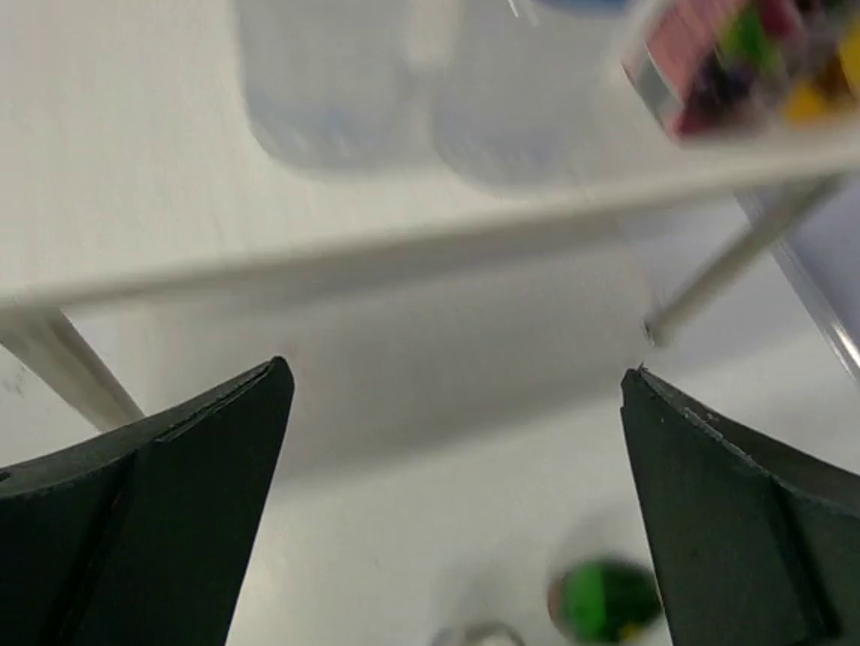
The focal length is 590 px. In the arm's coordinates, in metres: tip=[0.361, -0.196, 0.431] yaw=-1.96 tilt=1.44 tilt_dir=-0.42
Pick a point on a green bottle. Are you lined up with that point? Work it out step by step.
Green bottle: pixel (605, 601)
Where the gripper would land if lowered vertically: (353, 579)
Offset right in the picture ≈ 0.175 m
Offset up in the picture ≈ -0.020 m
Picture right, in the arm's axes = (cos(yaw), sin(yaw)) = (cos(-1.96), sin(-1.96)) = (-0.379, -0.925)
Picture up, in the arm's axes = (-sin(yaw), cos(yaw)) = (0.925, -0.379)
Move = offset right · picture right + offset up · picture up = 0.175 · (-0.379, -0.925) + (-0.020) · (0.925, -0.379) = (-0.085, -0.154) m
Target = tip + move = (0.361, -0.196) + (-0.085, -0.154) = (0.276, -0.350) m
Distance to move = √((-0.085)² + (-0.154)²) = 0.176 m
Lined up (within 0.02 m)? 0.176 ≥ 0.02, so no
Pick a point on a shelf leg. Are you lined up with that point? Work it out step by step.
Shelf leg: pixel (45, 341)
Where the gripper would land if lowered vertically: (353, 579)
Offset right in the picture ≈ -0.151 m
Offset up in the picture ≈ 0.048 m
Picture right, in the arm's axes = (cos(yaw), sin(yaw)) = (cos(-1.96), sin(-1.96)) = (-0.379, -0.925)
Picture up, in the arm's axes = (-sin(yaw), cos(yaw)) = (0.925, -0.379)
Move = offset right · picture right + offset up · picture up = -0.151 · (-0.379, -0.925) + 0.048 · (0.925, -0.379) = (0.102, 0.121) m
Target = tip + move = (0.361, -0.196) + (0.102, 0.121) = (0.463, -0.075) m
Distance to move = √(0.102² + 0.121²) = 0.158 m
Lined up (within 0.02 m)? 0.158 ≥ 0.02, so no
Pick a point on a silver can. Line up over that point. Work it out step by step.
Silver can: pixel (485, 643)
Where the gripper would land if lowered vertically: (353, 579)
Offset right in the picture ≈ 0.081 m
Offset up in the picture ≈ -0.049 m
Picture right, in the arm's axes = (cos(yaw), sin(yaw)) = (cos(-1.96), sin(-1.96)) = (-0.379, -0.925)
Picture up, in the arm's axes = (-sin(yaw), cos(yaw)) = (0.925, -0.379)
Move = offset right · picture right + offset up · picture up = 0.081 · (-0.379, -0.925) + (-0.049) · (0.925, -0.379) = (-0.076, -0.056) m
Target = tip + move = (0.361, -0.196) + (-0.076, -0.056) = (0.285, -0.252) m
Distance to move = √((-0.076)² + (-0.056)²) = 0.094 m
Lined up already (within 0.02 m)? 0.094 ≥ 0.02, so no
